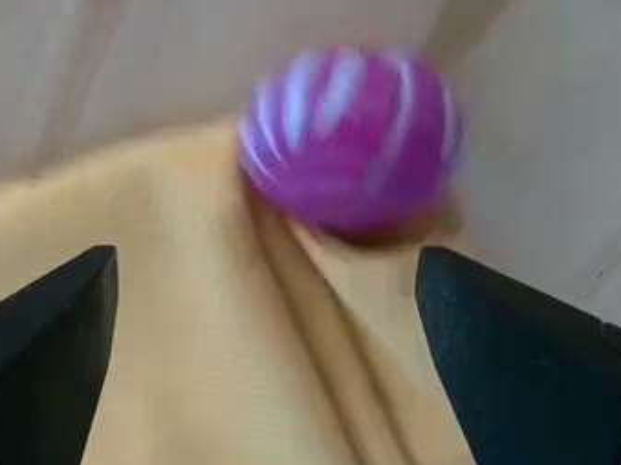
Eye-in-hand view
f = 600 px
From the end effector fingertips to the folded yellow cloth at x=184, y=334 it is 3 in.
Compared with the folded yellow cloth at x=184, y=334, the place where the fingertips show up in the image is higher.
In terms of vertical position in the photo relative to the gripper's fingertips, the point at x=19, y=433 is further down.
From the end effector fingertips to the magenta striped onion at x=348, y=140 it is 2 in.
